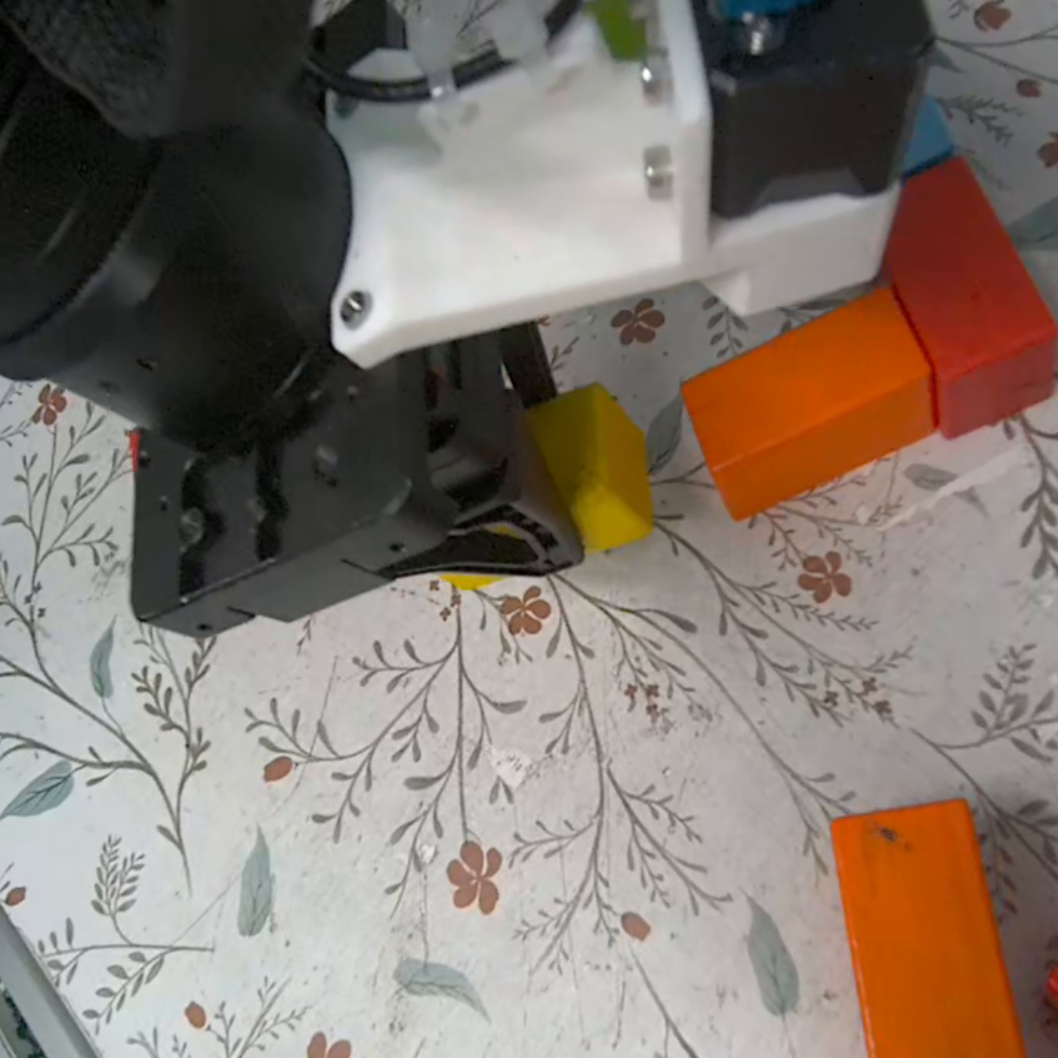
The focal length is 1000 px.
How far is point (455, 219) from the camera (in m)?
0.164
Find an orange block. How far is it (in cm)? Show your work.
Pixel: (924, 961)
Edge pixels: (859, 982), (1002, 959)
Apparent span = √((1002 - 859)² + (982 - 959)²) = 145 px
True span ≈ 2.9 cm
Depth = focal length × true span / apparent span = 1000 × 2.9 / 145 = 20.0 cm
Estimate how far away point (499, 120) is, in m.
0.162
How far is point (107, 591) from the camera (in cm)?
36.4
